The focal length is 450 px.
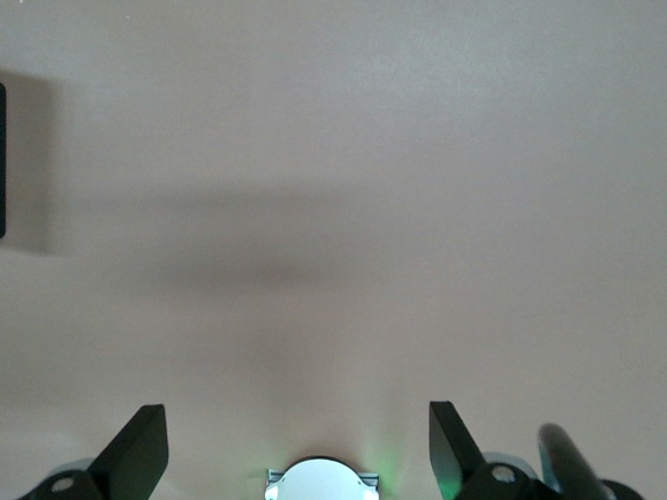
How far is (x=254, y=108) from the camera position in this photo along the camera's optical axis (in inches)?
23.11

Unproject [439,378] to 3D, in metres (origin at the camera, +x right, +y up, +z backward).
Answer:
(0.162, -0.196, -0.684)

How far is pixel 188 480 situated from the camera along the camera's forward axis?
0.770m

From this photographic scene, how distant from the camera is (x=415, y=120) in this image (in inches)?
22.84

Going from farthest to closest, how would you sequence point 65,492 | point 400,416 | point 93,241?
point 400,416 → point 93,241 → point 65,492

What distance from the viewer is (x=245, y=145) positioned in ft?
1.973

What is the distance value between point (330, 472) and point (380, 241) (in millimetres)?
386

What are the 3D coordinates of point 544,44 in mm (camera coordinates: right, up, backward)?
(260, 254, -546)

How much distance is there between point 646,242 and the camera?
608mm

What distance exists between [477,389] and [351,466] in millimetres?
245

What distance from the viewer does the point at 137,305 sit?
679 mm

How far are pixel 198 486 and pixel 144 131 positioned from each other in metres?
0.600

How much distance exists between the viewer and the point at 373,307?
657 mm

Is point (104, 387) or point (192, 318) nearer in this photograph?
point (192, 318)

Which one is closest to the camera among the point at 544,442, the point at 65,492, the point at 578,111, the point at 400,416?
the point at 65,492

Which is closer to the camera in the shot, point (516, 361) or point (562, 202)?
point (562, 202)

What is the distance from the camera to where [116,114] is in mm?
599

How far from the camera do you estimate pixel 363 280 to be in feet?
2.119

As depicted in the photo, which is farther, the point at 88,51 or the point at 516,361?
the point at 516,361

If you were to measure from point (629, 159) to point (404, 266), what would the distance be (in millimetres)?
322

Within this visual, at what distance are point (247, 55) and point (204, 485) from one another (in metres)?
0.699

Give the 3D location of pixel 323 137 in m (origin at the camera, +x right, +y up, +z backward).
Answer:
(-0.014, 0.150, -0.593)

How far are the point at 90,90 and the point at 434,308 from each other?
0.566 meters
